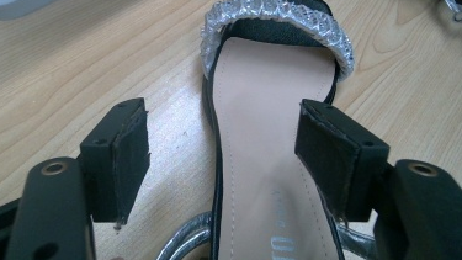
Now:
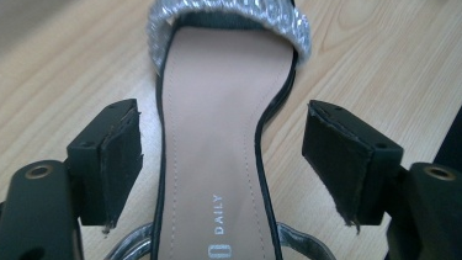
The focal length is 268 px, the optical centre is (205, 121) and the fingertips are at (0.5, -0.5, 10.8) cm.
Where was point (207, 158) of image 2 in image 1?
[261, 155]
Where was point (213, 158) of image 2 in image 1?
[267, 155]
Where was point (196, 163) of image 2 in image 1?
[251, 158]
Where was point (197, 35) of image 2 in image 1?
[245, 44]
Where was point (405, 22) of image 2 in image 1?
[437, 51]
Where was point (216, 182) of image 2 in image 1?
[272, 178]
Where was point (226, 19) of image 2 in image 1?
[274, 31]
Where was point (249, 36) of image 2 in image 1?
[292, 50]
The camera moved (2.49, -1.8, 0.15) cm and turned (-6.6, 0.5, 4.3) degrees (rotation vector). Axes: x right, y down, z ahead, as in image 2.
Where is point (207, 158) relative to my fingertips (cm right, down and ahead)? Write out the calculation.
In image 1: (261, 155)
Lens distortion: small
Corrected for the turn = (261, 155) rotated by (6.6, -0.5, -4.3) degrees = (259, 120)
Shift in x = 259 − 207 = 52 px
Pixels from centre = 259 − 205 = 54 px
Depth = (focal length × move right − pixels from centre × move ahead) ÷ shift = (268 × 2.49 − 54 × 0.15) ÷ 52 = (667.32 − 8.1) ÷ 52 = 659.22 ÷ 52 = 12.7 cm
Right of the camera = (x − centre x) × depth ÷ focal length = (207 − 205) × 12.7 ÷ 268 = 0.1 cm
Down from the camera = (y − centre y) × depth ÷ focal length = (158 − 121) × 12.7 ÷ 268 = 1.8 cm
Offset = (right, down, depth) − fingertips = (0.1, 1.8, 12.7) − (0.5, -0.5, 10.8) = (-0.4, 2.3, 1.9) cm
Between the fingers? no
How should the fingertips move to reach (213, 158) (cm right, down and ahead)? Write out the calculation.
In image 1: (267, 155)
Lens distortion: small
Corrected for the turn = (267, 155) rotated by (6.6, -0.5, -4.3) degrees = (265, 119)
Shift in x = 265 − 213 = 52 px
Pixels from centre = 265 − 205 = 60 px
Depth = (focal length × move right − pixels from centre × move ahead) ÷ shift = (268 × 2.49 − 60 × 0.15) ÷ 52 = (667.32 − 9) ÷ 52 = 658.32 ÷ 52 = 12.7 cm
Right of the camera = (x − centre x) × depth ÷ focal length = (213 − 205) × 12.7 ÷ 268 = 0.4 cm
Down from the camera = (y − centre y) × depth ÷ focal length = (158 − 121) × 12.7 ÷ 268 = 1.8 cm
Offset = (right, down, depth) − fingertips = (0.4, 1.8, 12.7) − (0.5, -0.5, 10.8) = (-0.1, 2.3, 1.9) cm
Between the fingers? no
